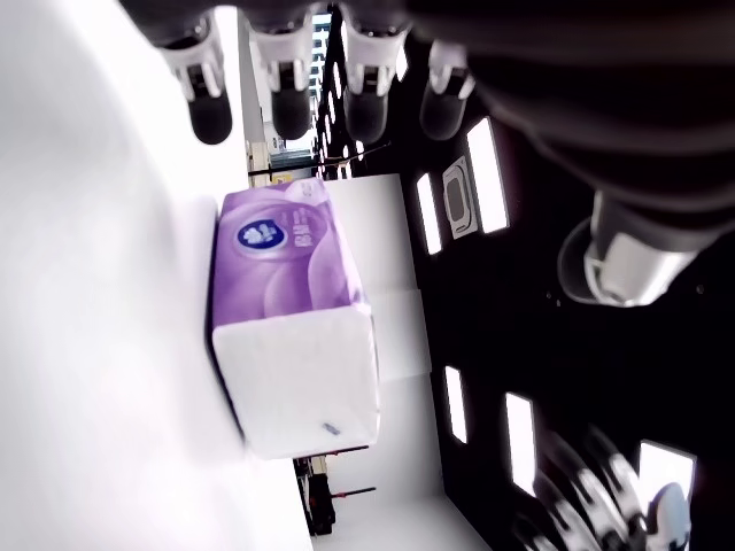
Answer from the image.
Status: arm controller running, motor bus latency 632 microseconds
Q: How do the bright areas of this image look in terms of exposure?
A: Overexposed and washed out
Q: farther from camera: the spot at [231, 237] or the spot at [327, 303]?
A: The spot at [231, 237]
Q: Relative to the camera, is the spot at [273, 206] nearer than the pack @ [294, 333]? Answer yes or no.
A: No
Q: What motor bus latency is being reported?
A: 632 microseconds
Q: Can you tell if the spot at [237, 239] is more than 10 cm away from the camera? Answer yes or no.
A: Yes
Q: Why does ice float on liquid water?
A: Ice is less dense than liquid water because its molecules spread out as they freeze.
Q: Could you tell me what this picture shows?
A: A purple and white pack rests against a white surface in a room with a dark ceiling and bright light panels, with dark robotic fingers at the top and another mechanical hand blurred at the lower right.
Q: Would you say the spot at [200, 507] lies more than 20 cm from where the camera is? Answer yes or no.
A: No
